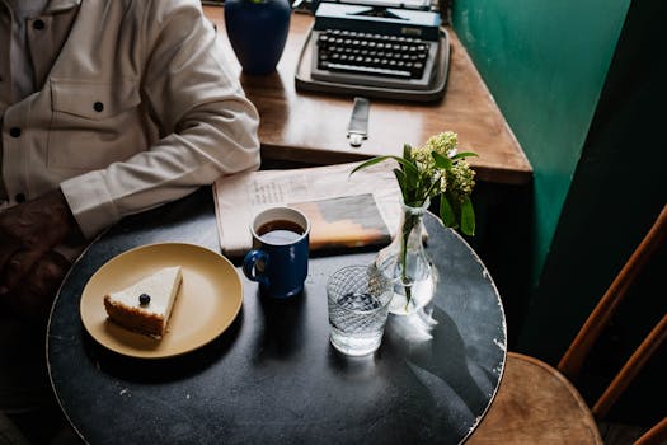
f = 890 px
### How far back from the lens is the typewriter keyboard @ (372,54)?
about 168.9 cm

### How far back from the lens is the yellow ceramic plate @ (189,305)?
about 113.4 cm

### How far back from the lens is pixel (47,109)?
about 133.2 cm

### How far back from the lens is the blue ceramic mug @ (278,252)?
about 109.6 cm

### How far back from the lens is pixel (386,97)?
about 165.4 cm

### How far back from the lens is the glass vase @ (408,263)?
about 114.1 cm

